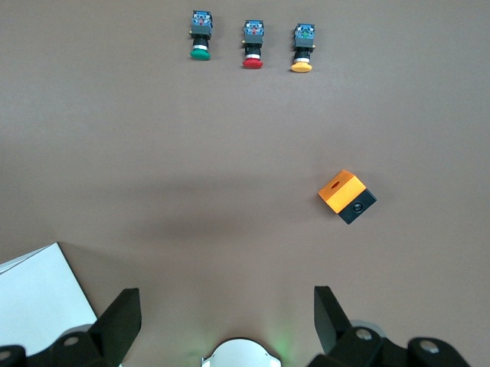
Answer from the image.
**How far is the small bolt at 427,345 displaced sideways from the gripper fingers? In metres, please. Count right as positive.**
+0.069

**Can you tell how far the small bolt at 427,345 is from the camera? In metres, please.**
0.095

